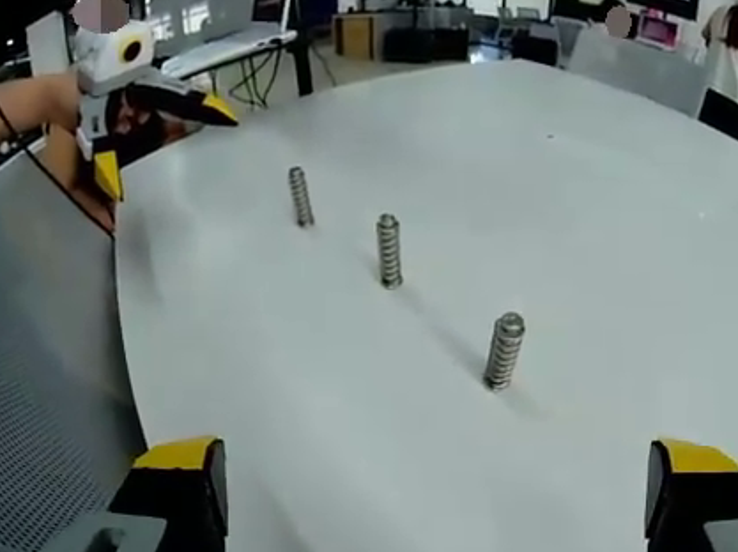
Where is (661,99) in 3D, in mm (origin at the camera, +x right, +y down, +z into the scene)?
(809, -523, 742)

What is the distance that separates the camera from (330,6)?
4396mm

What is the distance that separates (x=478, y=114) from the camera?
22.93 inches

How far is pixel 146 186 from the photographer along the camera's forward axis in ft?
1.677

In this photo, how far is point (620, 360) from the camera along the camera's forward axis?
0.207 m

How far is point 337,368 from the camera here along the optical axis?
0.235m

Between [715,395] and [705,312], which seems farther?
[705,312]

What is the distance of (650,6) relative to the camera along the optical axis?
1.975 meters

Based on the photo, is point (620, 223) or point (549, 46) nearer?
point (620, 223)

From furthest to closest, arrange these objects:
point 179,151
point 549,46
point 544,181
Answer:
point 549,46
point 179,151
point 544,181

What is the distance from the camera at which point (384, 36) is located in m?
4.329

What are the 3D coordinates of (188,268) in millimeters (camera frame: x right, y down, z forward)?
(-176, -8, 334)

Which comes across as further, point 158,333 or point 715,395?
point 158,333

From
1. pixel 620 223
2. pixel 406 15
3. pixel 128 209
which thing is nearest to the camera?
pixel 620 223

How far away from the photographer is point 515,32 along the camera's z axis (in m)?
3.860

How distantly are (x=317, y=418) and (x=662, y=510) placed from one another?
0.190 m

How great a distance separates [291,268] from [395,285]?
0.094m

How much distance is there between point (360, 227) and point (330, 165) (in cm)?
15.1

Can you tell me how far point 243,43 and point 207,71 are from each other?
4.27 inches

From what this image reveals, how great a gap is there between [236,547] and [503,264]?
27.7cm

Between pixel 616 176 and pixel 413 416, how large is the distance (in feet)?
1.364

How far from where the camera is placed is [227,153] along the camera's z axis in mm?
549

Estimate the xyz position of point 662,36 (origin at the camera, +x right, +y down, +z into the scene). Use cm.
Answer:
(249.2, -221.3, 203.8)
